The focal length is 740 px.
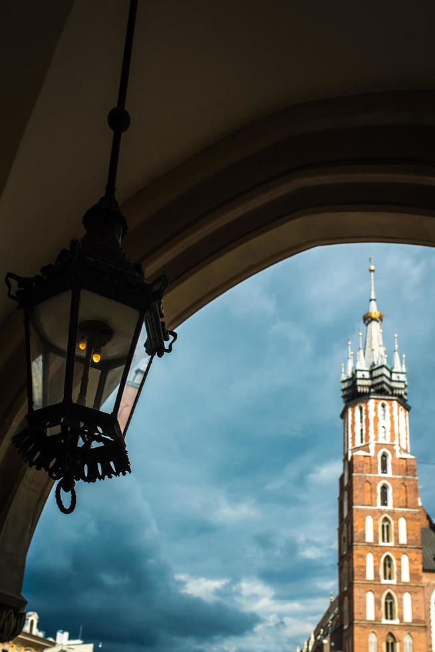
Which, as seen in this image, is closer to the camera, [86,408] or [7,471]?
[86,408]

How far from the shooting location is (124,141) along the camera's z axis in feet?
11.5

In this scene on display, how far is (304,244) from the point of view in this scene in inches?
147

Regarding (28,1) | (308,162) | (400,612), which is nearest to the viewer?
(28,1)

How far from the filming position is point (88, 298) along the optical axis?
2061 mm

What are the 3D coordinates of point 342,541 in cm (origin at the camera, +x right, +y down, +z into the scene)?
(843, 1450, 5000)

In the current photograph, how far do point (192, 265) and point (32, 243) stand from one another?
799 mm

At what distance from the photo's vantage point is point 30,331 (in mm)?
2150

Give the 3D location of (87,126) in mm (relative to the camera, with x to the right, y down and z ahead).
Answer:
(-593, -911, 3391)

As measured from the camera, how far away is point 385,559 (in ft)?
150

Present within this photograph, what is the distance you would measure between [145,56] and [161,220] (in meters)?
0.73

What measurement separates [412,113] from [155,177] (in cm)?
122

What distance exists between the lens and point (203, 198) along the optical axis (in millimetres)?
3484

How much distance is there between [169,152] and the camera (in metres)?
3.52

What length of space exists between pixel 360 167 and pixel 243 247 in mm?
670

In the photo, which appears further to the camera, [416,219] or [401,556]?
[401,556]

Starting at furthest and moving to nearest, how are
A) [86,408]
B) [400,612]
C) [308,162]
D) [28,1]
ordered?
[400,612]
[308,162]
[28,1]
[86,408]

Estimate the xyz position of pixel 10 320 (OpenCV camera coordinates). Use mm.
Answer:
(-1025, -28, 3691)

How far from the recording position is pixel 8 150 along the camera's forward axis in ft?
10.6

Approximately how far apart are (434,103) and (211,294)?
1404mm

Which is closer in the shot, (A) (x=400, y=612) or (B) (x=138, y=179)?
(B) (x=138, y=179)

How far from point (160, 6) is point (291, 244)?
4.19 feet

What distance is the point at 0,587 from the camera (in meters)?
3.49
